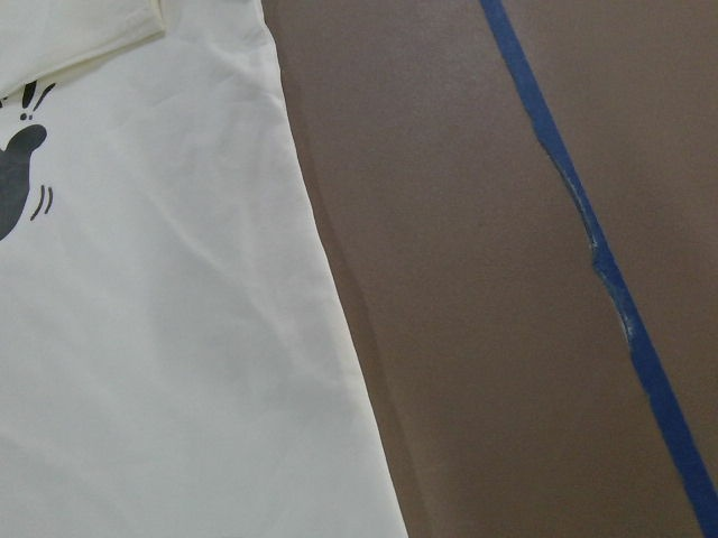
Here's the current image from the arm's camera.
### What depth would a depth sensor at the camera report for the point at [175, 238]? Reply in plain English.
From the viewpoint of this photo, the point at [175, 238] is 10.7 in away.

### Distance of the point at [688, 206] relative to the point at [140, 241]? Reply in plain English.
The 3D distance between the point at [140, 241] and the point at [688, 206] comes to 10.3 in.

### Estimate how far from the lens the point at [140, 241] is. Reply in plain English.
The point at [140, 241] appears at a camera distance of 10.9 in.

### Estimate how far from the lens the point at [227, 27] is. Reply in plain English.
The point at [227, 27] lies at roughly 11.8 in from the camera.

